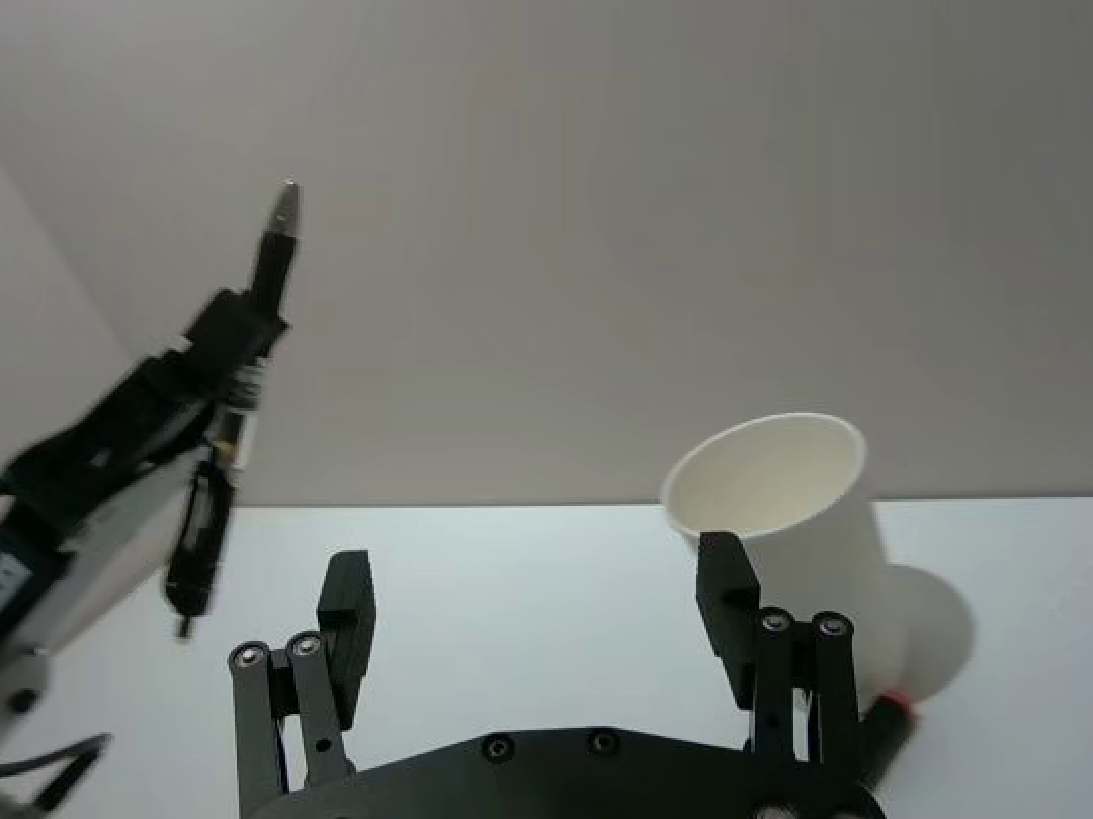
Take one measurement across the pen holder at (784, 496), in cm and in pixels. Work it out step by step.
Physical span ≈ 10.9 cm
Opposite edges: (717, 435), (899, 604)
Span in pixels = sqrt((899 - 717)^2 + (604 - 435)^2) = 248 px
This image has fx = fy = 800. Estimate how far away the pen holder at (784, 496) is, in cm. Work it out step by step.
Depth = focal length * physical span / span in pixels = 800 * 10.9 / 248 = 35.2 cm
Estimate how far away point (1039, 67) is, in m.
0.32
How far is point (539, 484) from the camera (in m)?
0.64
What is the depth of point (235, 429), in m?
0.26
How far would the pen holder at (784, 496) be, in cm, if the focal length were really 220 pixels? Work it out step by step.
Depth = focal length * physical span / span in pixels = 220 * 10.9 / 248 = 9.7 cm
